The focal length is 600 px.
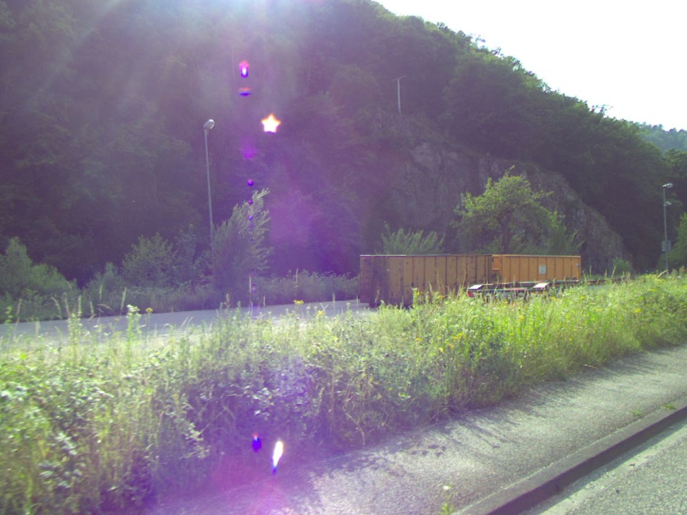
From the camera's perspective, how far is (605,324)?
9413 mm

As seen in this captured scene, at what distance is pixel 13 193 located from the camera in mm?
71921

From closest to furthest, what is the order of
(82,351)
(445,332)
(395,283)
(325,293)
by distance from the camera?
(445,332), (82,351), (395,283), (325,293)

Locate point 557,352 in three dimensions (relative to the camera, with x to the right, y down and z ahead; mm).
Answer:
(2618, 1145, 8007)

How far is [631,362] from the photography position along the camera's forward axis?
8.60 meters

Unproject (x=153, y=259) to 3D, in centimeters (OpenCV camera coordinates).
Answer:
(-1109, 11, 3379)

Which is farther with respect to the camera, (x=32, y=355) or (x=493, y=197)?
(x=493, y=197)

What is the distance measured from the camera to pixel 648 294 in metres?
11.7

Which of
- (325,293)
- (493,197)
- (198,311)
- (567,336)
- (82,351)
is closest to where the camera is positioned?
(567,336)

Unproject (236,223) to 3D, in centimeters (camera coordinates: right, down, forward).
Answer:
(-482, -147, 2634)

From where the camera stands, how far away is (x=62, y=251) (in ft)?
230

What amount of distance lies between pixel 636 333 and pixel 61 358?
408 inches

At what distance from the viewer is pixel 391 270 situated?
26243 mm

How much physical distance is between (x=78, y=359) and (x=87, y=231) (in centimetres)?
6275

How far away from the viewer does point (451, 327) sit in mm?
6844

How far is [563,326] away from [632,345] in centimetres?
162

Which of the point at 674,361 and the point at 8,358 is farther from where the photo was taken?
the point at 8,358

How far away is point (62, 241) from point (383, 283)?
185ft

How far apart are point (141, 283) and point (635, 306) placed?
934 inches

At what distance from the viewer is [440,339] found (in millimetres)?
6406

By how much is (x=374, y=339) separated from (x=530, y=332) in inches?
94.3

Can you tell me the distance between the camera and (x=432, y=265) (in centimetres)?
2707

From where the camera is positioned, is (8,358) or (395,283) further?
(395,283)
